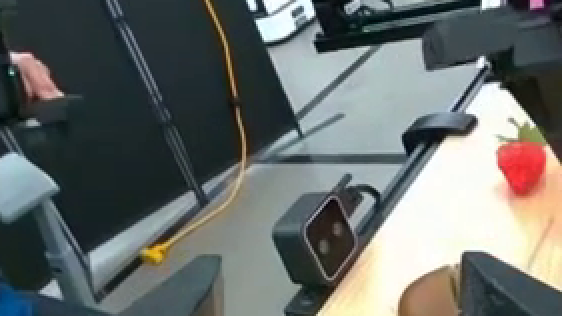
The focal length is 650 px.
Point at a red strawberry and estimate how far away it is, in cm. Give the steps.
Pixel: (521, 153)
Edge pixels: (521, 125), (521, 195)
Apparent size = 195 - 125 = 70 px
Real size ≈ 4.9 cm
Distance from the camera = focal length × real size / apparent size = 650 × 4.9 / 70 = 45.5 cm
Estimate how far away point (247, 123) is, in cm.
277.1
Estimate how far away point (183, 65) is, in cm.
256.6
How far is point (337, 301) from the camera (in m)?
0.405
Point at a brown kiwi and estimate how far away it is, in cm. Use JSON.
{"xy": [427, 303], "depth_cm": 31.4}
